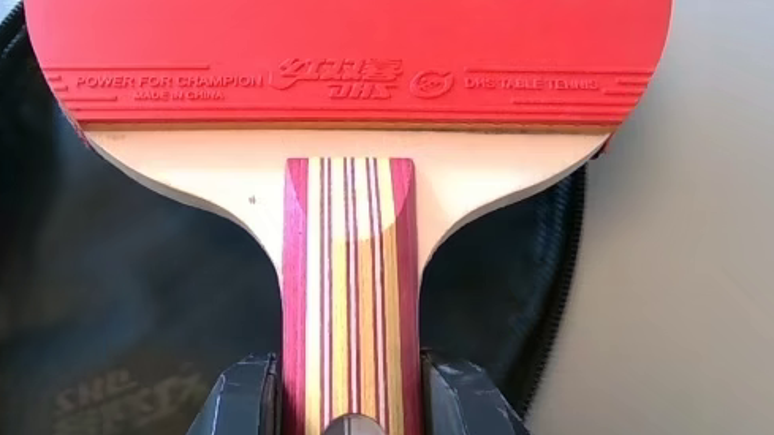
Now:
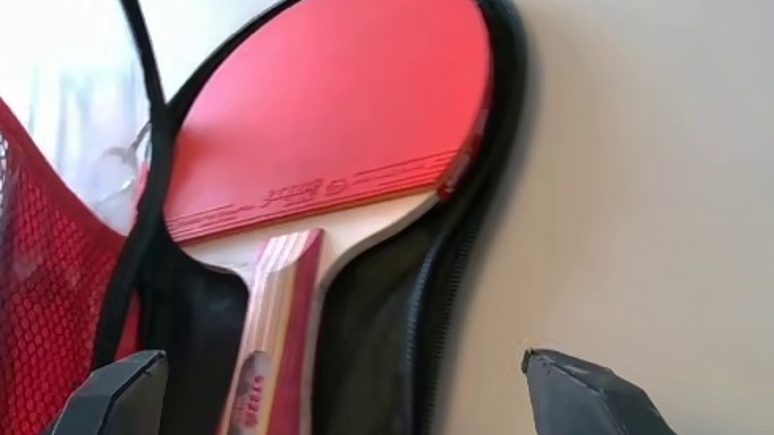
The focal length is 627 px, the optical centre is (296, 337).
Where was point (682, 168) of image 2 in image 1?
[767, 401]
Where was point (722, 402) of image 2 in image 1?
out of view
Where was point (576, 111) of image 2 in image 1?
[632, 258]
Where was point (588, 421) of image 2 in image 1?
on the gripper
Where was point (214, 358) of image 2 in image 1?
out of view
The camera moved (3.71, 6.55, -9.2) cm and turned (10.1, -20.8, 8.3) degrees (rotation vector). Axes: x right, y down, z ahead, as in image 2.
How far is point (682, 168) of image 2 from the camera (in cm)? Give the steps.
Same point in image 1: (767, 401)
Lens distortion: small
Without the rotation = (767, 401) rotated by (-10.1, 20.8, -8.3) degrees = (1337, 449)
Parallax in x = 1337 - 682 = 655 px
Pixels from centre = 1337 - 296 = 1041 px
Depth = (focal length · move right - pixels from centre · move ahead) / parallax = (627 · 3.71 - 1041 · (-9.2)) / 655 = (2326.17 - (-9577.2)) / 655 = 11903.37 / 655 = 18.2 cm
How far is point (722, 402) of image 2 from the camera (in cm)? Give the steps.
Same point in image 1: out of view, so can't triangulate
Estimated depth ≈ 14.6 cm
